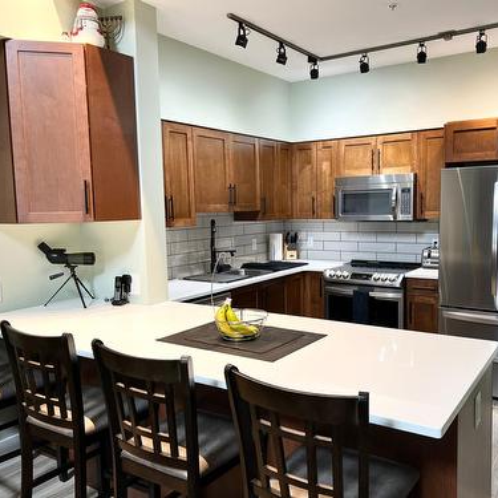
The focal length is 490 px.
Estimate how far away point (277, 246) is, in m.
5.125
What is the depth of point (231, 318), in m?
2.166
